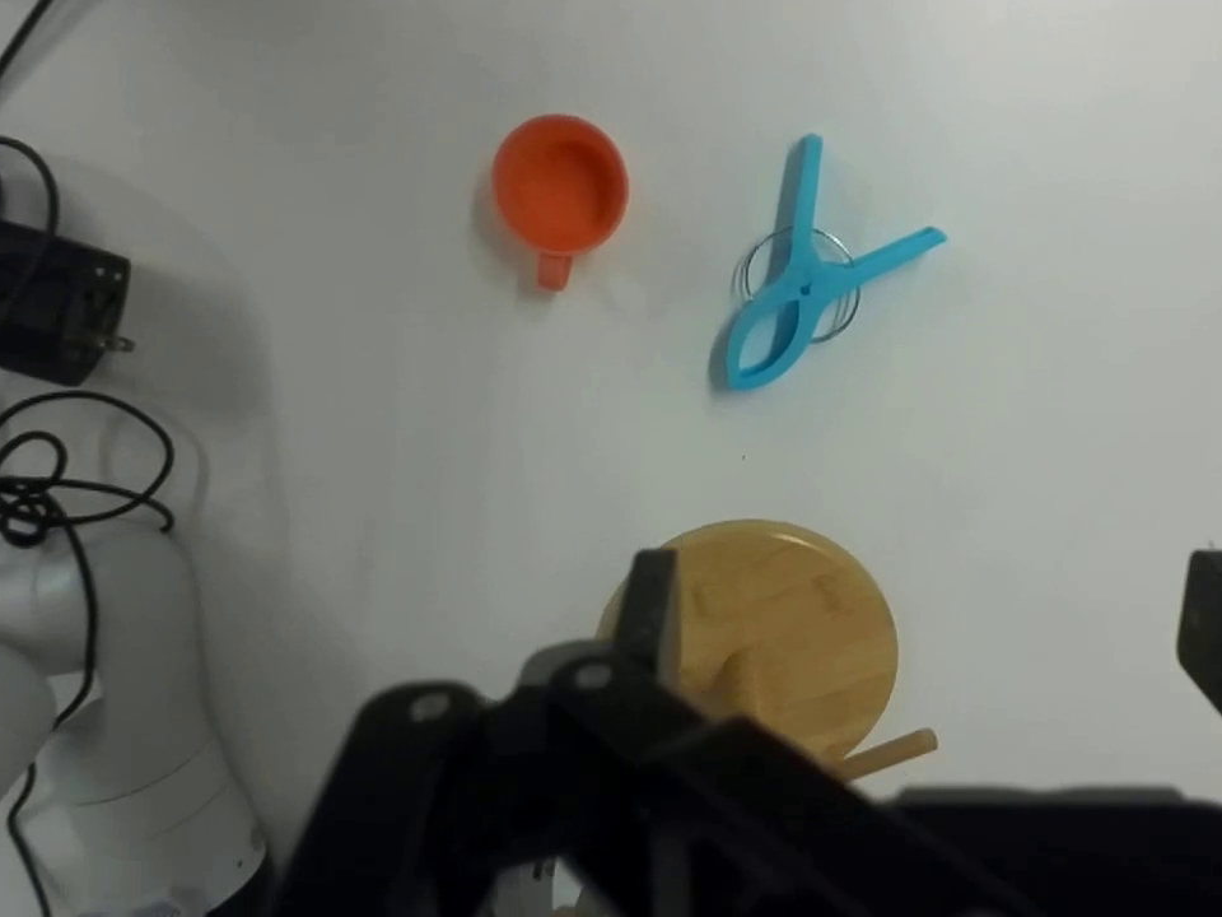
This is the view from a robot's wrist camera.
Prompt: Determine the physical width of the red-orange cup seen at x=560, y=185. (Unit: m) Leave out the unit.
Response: 0.060

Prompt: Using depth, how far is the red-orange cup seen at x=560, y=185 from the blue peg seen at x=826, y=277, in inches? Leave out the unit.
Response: 5.1

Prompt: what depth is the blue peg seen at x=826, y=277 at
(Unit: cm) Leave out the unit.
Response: 44.0

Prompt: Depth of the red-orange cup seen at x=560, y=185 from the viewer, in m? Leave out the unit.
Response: 0.420

